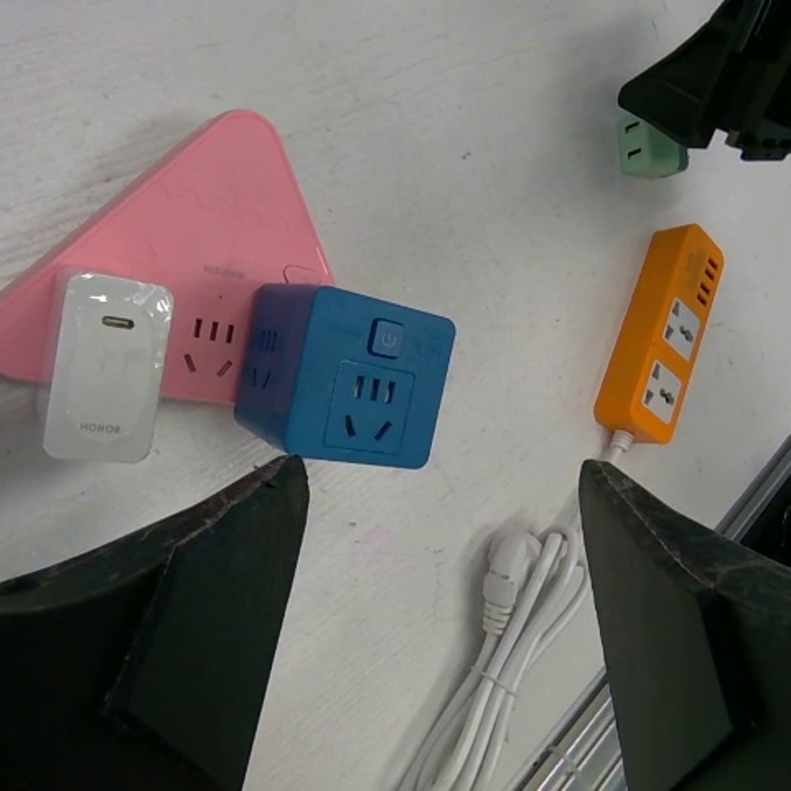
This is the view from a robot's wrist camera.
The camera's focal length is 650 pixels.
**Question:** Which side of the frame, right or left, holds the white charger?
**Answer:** Left.

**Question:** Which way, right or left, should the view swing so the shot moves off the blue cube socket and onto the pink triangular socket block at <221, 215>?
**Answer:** Left.

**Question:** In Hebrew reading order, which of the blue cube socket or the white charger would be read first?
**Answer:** The blue cube socket.

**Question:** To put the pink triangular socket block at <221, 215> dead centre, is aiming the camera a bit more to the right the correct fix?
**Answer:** No.

